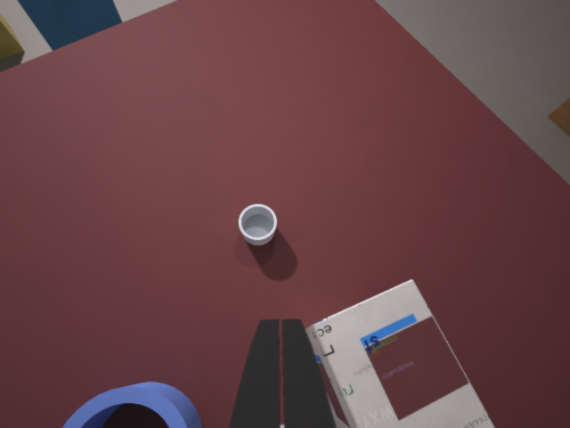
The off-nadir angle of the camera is 22°.
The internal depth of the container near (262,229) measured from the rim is 0.018 meters.
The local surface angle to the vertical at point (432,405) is 90°.
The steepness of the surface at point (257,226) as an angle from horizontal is 0°.
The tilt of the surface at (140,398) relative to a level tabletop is 0°.
